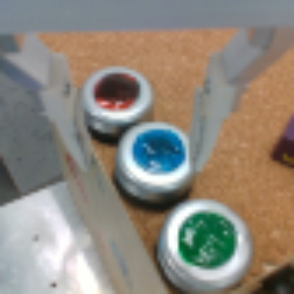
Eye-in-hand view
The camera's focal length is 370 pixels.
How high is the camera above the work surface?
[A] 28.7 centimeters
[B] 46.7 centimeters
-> A
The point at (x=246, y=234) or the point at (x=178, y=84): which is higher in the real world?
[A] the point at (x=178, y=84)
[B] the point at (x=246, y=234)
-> B
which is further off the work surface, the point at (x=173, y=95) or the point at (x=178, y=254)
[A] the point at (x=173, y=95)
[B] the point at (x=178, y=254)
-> B
